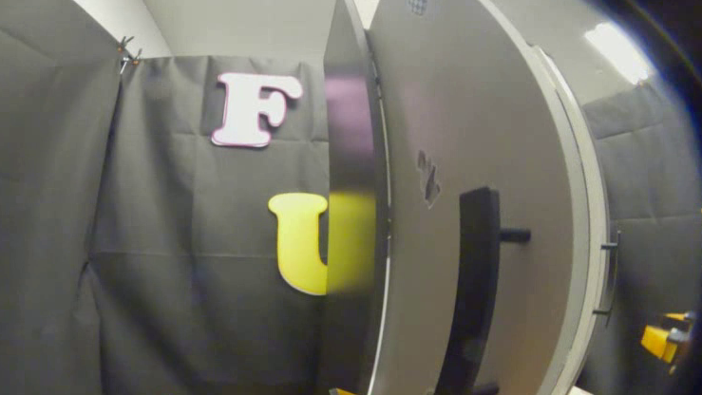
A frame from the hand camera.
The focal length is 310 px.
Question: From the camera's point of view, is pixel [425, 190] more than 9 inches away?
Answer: yes

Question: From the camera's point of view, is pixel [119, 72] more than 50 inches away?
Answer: no

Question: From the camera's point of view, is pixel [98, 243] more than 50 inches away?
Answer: no

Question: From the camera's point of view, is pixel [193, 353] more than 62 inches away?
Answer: no

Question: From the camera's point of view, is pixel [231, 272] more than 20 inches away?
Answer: yes

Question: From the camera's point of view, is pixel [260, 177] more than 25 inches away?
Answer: yes

